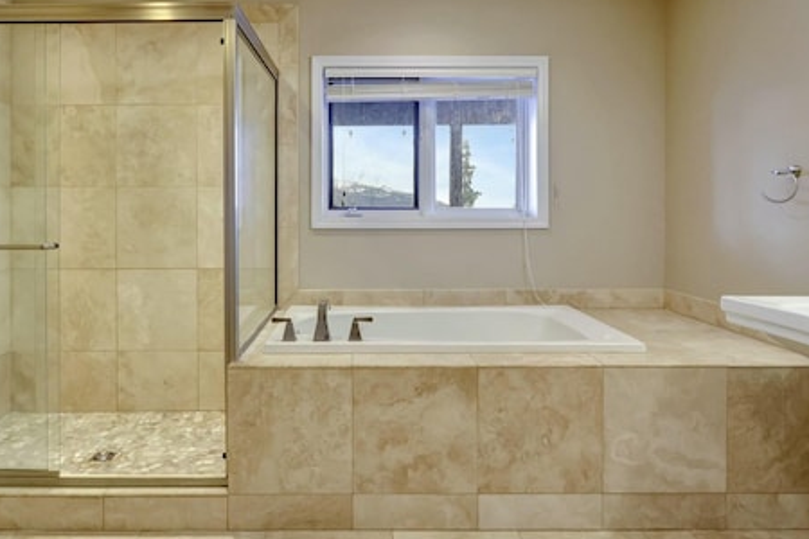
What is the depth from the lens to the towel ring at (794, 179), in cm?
215.6
